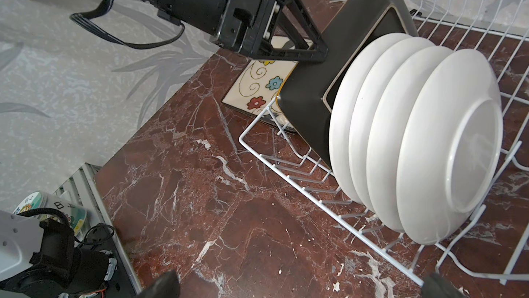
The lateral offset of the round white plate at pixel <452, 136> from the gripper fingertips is 0.139 metres right.
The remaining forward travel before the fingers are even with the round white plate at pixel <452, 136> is 0.131 metres.
